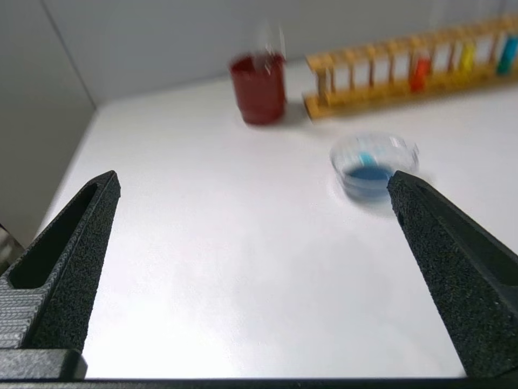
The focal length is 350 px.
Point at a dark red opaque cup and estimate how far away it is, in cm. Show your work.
Pixel: (263, 112)
Opposite edges: (256, 56), (258, 124)
Span in pixels = sqrt((258 - 256)^2 + (124 - 56)^2) = 68 px
True span ≈ 10.6 cm
Depth = focal length * true span / span in pixels = 350 * 10.6 / 68 = 54.6 cm
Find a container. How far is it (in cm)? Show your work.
Pixel: (368, 155)
Opposite edges: (333, 166), (417, 166)
Span in pixels = 417 - 333 = 84 px
True span ≈ 9.1 cm
Depth = focal length * true span / span in pixels = 350 * 9.1 / 84 = 37.9 cm
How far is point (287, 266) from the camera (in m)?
0.341
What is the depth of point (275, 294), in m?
0.321
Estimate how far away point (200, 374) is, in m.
0.282
